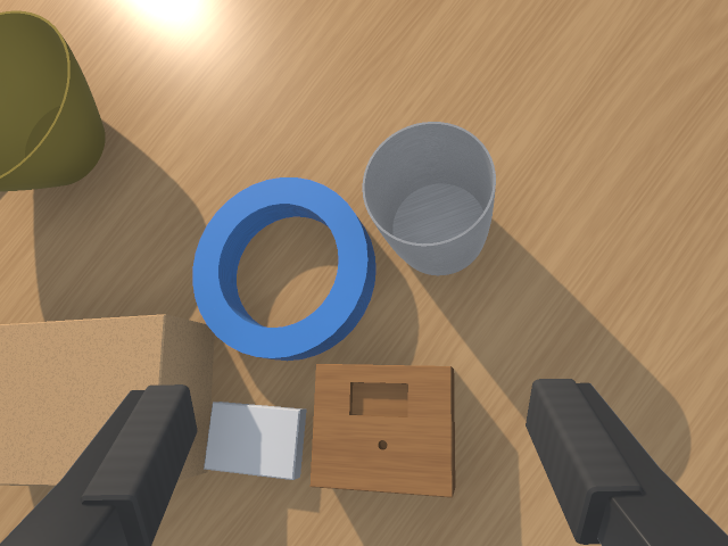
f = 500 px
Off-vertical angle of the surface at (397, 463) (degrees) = 90°
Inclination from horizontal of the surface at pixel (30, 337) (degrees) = 0°
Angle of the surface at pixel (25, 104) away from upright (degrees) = 27°
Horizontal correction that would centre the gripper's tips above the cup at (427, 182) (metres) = 0.10 m
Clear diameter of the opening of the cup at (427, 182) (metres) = 0.06 m
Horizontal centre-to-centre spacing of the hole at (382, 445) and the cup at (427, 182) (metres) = 0.13 m
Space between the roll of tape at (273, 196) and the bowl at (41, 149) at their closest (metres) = 0.11 m
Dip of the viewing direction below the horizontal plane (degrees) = 72°
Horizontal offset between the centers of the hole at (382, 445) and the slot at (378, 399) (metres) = 0.02 m
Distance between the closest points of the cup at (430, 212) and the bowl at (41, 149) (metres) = 0.20 m
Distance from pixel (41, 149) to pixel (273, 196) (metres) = 0.14 m
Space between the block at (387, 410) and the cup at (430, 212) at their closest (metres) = 0.05 m
